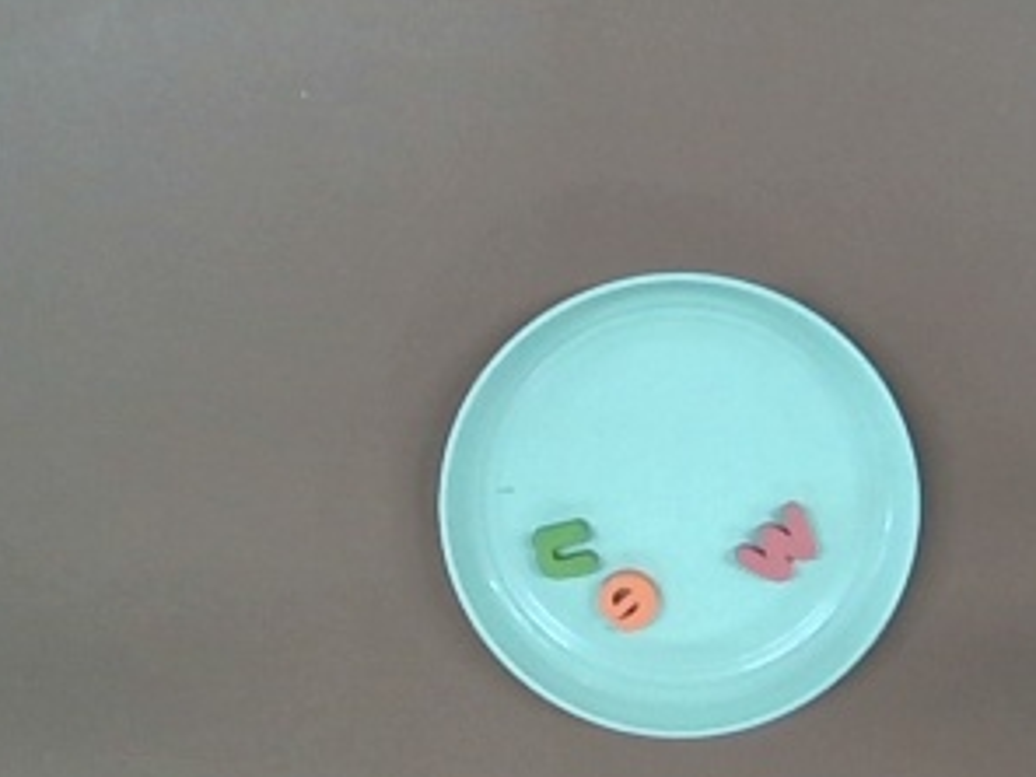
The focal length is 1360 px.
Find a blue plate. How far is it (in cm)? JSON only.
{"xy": [663, 411], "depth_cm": 57.1}
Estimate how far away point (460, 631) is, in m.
0.602
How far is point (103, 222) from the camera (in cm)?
56.3
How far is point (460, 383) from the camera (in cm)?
57.7
